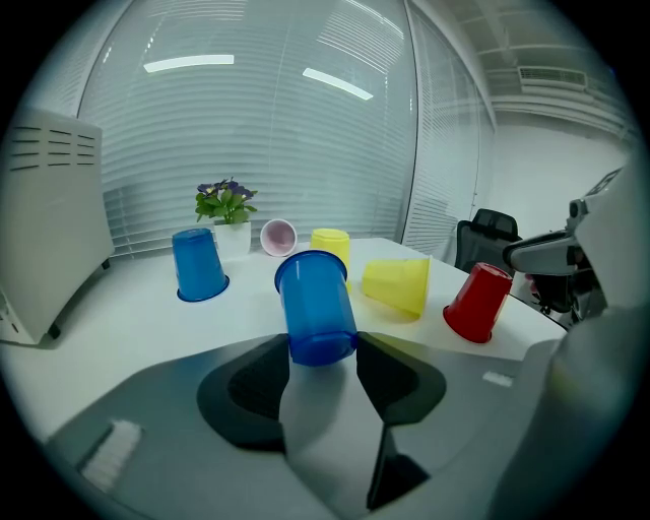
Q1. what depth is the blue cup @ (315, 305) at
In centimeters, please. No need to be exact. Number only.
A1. 10

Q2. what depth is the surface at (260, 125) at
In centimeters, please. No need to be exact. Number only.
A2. 27

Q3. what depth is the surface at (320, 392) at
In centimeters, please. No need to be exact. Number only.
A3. 9

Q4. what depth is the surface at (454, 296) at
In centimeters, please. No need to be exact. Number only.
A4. 21

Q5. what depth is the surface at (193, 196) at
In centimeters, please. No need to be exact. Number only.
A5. 26

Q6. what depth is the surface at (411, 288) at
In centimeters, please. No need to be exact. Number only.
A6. 14

